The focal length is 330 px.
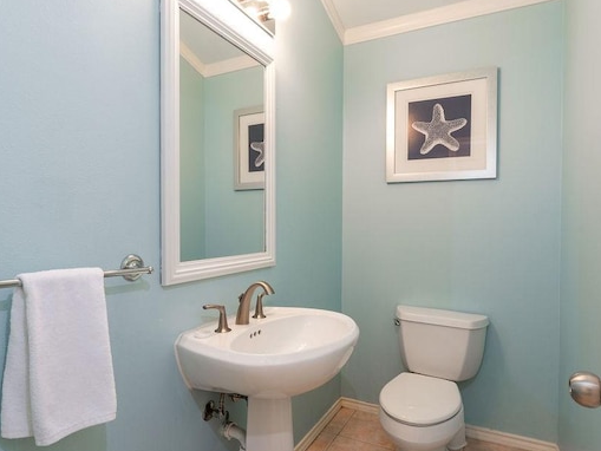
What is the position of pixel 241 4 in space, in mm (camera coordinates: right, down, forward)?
(-229, -869, 1328)

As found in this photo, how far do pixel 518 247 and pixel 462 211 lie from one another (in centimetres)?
33

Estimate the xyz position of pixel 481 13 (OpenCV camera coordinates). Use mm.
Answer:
(983, -1149, 1778)

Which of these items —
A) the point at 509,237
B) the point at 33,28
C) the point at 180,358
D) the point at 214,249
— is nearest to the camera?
the point at 33,28

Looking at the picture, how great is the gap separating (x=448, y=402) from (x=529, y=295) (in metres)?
0.75

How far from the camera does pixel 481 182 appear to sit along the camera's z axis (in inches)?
70.1

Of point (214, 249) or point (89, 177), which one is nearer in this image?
point (89, 177)

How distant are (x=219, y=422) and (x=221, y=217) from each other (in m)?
0.76

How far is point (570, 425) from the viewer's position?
4.37 feet

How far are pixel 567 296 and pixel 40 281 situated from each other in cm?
192

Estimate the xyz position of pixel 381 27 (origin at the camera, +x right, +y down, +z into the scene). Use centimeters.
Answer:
(50, -120, 201)

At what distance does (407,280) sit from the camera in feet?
6.38

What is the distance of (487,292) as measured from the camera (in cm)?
176

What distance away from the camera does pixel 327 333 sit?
1306mm

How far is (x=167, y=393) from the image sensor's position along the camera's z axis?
3.43 ft

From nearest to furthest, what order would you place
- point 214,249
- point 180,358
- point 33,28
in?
point 33,28
point 180,358
point 214,249

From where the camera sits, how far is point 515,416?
172cm

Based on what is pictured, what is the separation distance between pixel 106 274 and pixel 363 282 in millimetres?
1536

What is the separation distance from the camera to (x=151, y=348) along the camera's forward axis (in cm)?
100

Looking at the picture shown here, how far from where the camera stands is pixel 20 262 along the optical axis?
0.74 metres

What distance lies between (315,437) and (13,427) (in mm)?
1533

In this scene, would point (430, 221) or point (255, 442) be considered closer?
point (255, 442)

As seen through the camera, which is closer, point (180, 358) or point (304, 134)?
point (180, 358)
